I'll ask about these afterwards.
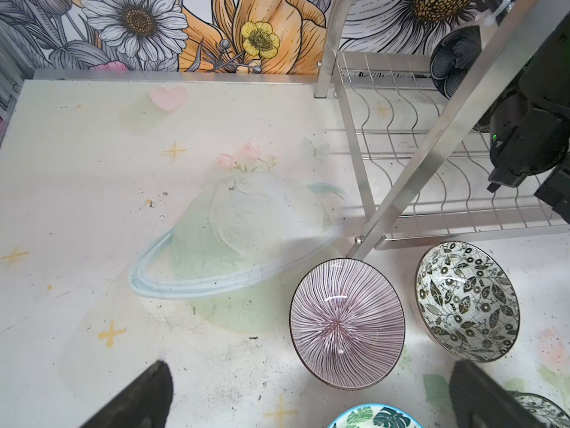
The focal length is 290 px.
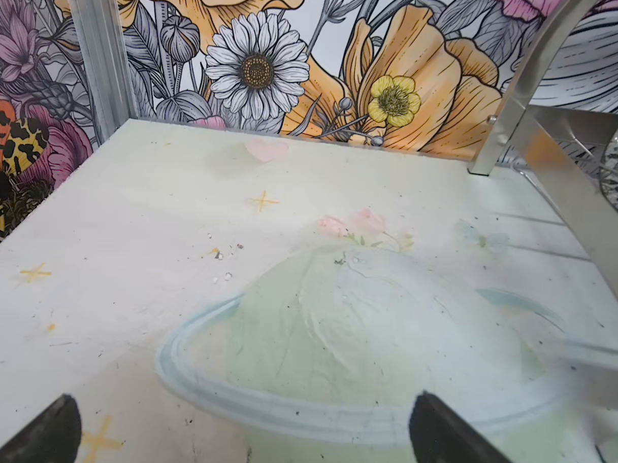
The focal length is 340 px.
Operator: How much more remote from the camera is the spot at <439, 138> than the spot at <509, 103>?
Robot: 0.100 meters
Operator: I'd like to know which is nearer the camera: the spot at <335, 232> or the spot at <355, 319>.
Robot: The spot at <355, 319>
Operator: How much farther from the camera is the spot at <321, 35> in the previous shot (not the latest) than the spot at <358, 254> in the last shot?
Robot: 0.166 meters
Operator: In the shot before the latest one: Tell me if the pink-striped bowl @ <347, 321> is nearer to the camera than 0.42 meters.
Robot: Yes
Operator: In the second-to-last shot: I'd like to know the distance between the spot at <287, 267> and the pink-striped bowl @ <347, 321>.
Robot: 0.090 meters
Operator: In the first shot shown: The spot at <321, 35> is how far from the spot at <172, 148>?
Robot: 0.284 meters
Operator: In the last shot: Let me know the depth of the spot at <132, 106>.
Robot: 0.443 meters
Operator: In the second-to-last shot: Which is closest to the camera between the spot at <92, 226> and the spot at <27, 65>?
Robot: The spot at <92, 226>
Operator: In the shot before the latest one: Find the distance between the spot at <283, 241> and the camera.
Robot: 0.365 meters
